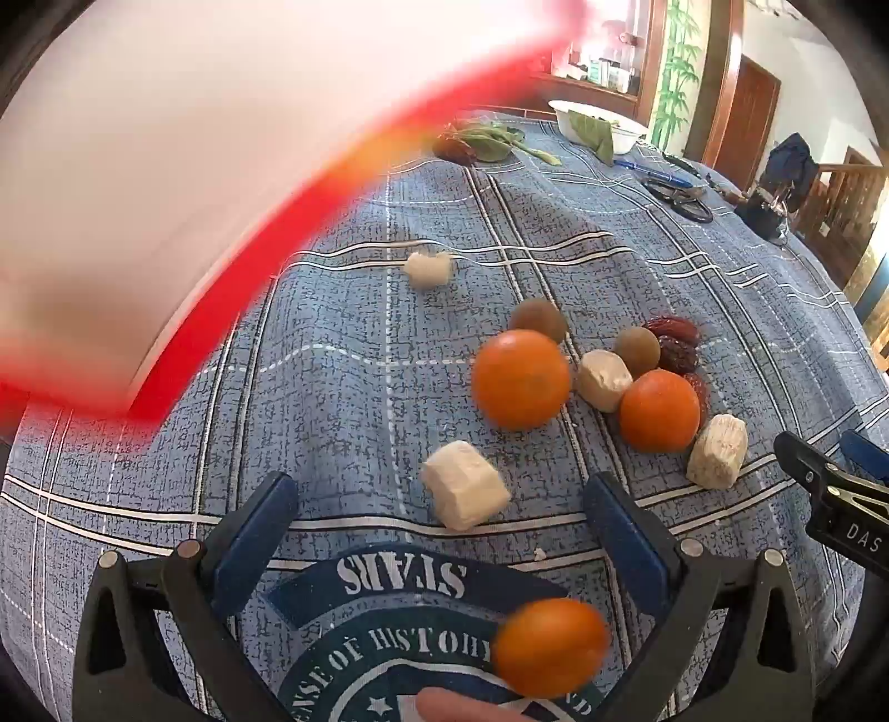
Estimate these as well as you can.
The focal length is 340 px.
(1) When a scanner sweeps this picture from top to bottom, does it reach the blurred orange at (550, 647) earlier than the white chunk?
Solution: no
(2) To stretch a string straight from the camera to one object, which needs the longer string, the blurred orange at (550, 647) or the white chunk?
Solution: the white chunk
